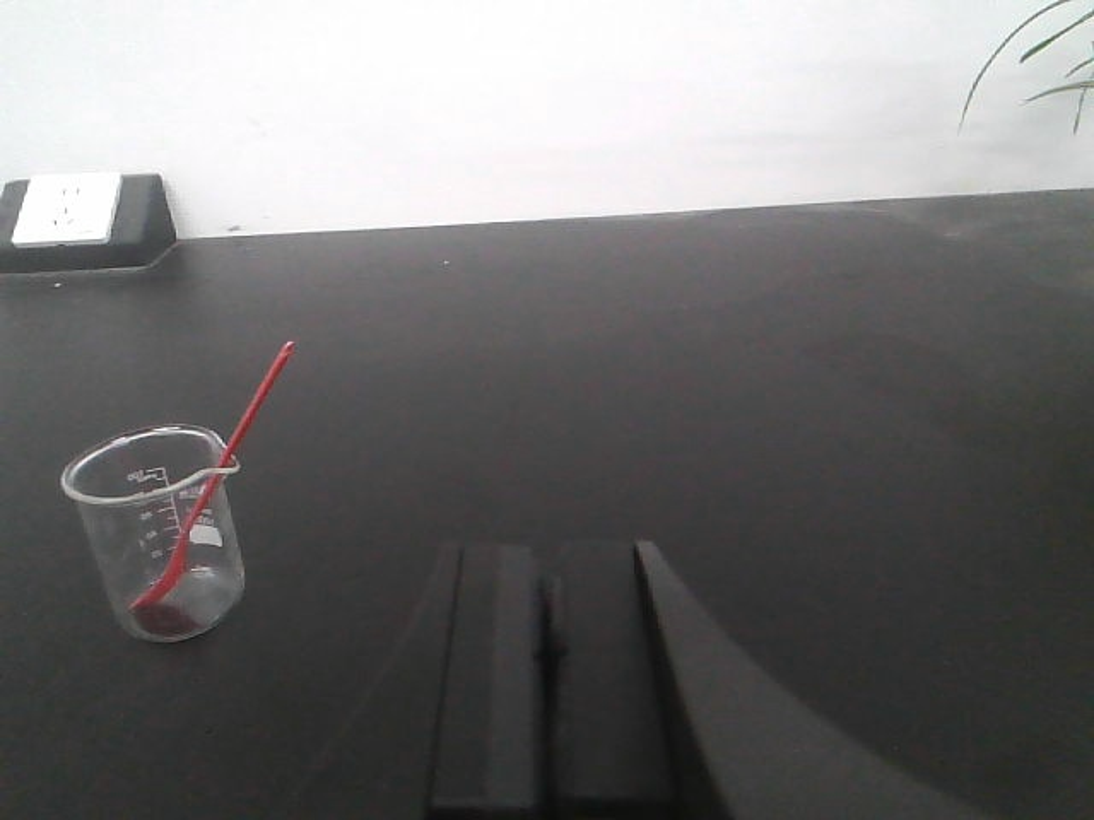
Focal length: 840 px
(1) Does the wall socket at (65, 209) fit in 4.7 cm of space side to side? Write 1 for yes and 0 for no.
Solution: 0
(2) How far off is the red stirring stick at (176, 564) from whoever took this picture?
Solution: 33.4 cm
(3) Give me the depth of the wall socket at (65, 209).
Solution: 80.7 cm
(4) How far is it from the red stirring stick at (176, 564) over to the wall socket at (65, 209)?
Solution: 61.3 cm
